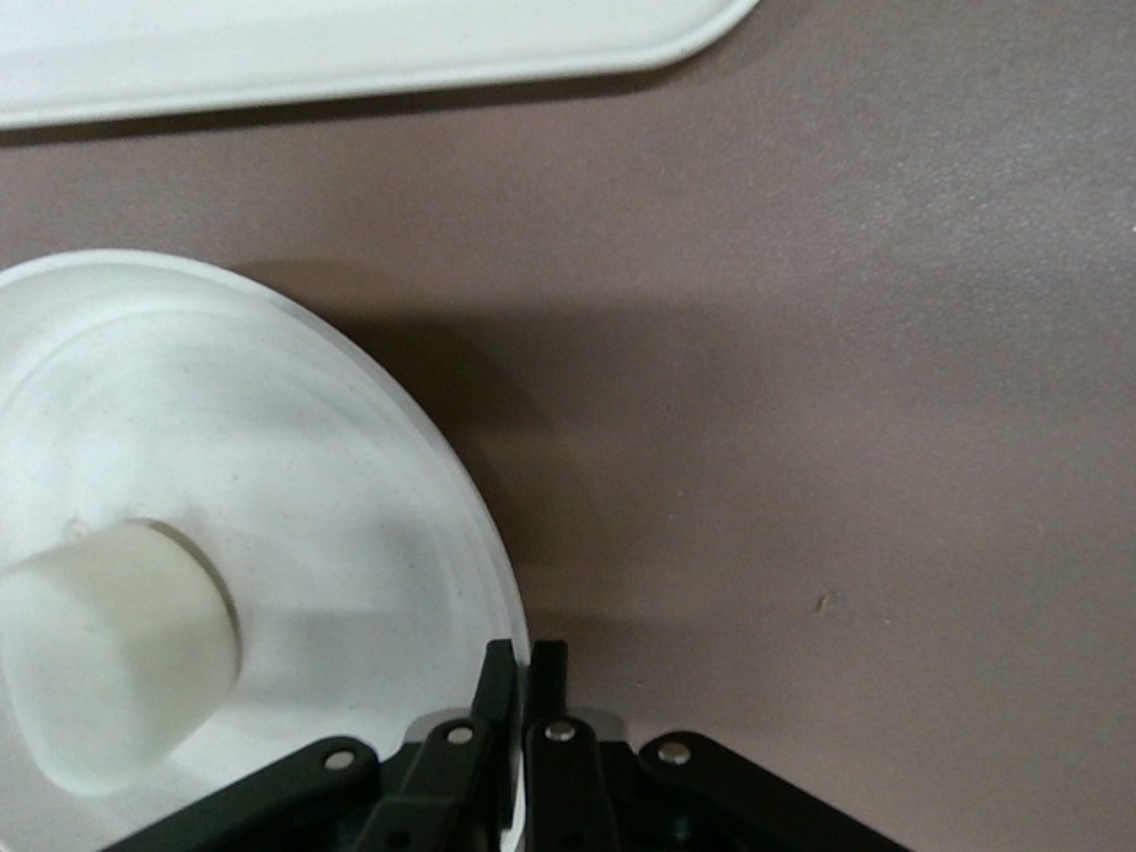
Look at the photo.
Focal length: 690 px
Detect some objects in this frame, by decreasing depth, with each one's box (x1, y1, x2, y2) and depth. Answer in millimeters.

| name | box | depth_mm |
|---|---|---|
| white round plate | [0, 252, 527, 852] | 181 |
| white tray | [0, 0, 758, 128] | 171 |
| white cylinder | [0, 522, 240, 795] | 162 |

